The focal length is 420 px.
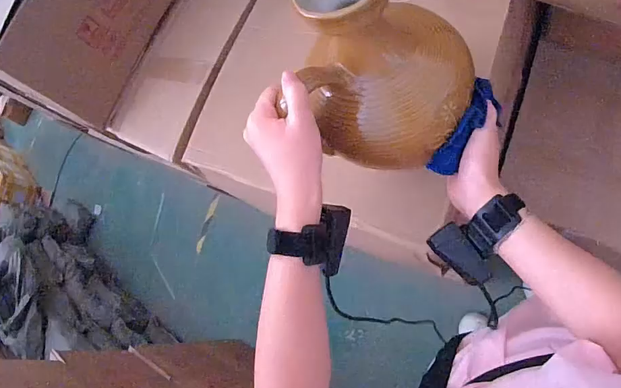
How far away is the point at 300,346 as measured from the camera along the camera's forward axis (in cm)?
35.9

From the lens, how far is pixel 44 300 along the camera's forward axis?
160.1 cm

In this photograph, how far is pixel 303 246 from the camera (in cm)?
36.2

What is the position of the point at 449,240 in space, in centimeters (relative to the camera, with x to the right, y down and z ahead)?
(13.5, 4.7, 39.1)

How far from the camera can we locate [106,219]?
234.9 centimetres

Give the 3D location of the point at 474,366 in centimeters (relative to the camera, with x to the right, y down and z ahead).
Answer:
(17.8, 20.1, 42.0)

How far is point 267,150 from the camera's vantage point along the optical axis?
1.206 ft

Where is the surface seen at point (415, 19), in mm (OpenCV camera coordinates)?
(99, -176, 382)

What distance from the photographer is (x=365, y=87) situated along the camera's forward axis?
39.2cm

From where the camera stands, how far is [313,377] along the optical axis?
36.1cm

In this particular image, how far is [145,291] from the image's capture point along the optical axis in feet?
6.481

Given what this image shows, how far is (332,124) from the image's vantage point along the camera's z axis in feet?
1.397
